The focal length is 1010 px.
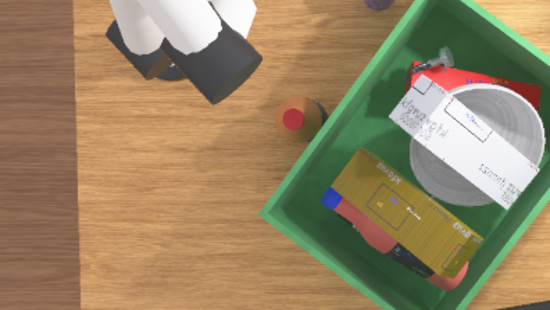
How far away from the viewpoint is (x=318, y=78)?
1.575 metres

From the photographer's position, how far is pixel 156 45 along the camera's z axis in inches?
54.80

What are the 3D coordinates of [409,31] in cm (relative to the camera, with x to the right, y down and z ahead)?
(19.2, -17.7, 144.3)

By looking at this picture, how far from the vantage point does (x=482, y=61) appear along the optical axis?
1533 millimetres

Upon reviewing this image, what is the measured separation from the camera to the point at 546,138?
1520 millimetres

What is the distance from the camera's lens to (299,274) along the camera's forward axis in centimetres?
158.7

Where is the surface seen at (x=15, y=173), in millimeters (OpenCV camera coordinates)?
(-581, 41, 2298)

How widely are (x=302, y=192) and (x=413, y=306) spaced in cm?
25.8

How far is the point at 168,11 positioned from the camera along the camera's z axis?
1.054m

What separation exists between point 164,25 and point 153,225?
2.006 feet

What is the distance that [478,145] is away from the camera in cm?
128.7

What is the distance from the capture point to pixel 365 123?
5.125 feet

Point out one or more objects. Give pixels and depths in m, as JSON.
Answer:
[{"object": "bottle", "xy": [300, 118], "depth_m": 1.413}, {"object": "box", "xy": [464, 141], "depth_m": 1.276}]
